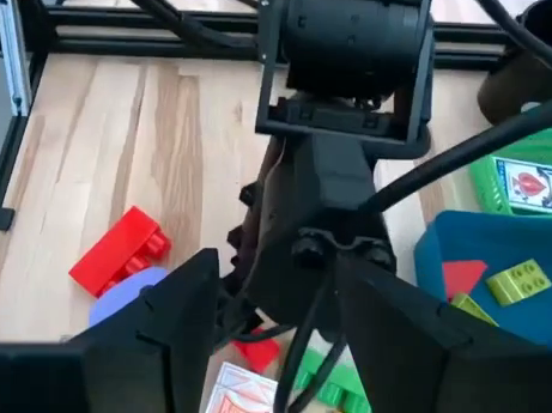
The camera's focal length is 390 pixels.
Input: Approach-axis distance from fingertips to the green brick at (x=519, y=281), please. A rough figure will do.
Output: 10in
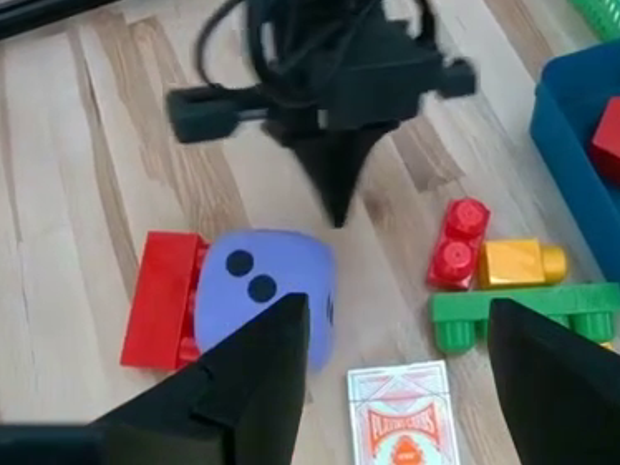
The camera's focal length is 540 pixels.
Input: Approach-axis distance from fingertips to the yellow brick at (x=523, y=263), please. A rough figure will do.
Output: 9in
